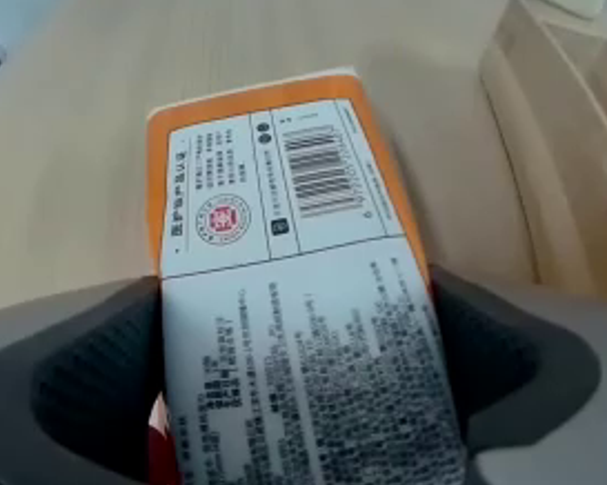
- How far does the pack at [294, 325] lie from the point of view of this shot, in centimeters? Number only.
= 8.3
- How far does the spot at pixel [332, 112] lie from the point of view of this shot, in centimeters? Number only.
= 10.0
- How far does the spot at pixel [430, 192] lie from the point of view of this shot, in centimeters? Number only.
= 19.7
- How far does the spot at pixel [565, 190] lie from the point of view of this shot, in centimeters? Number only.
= 15.9
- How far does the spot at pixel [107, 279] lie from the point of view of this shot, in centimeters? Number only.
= 15.3
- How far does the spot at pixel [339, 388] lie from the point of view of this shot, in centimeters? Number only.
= 7.8
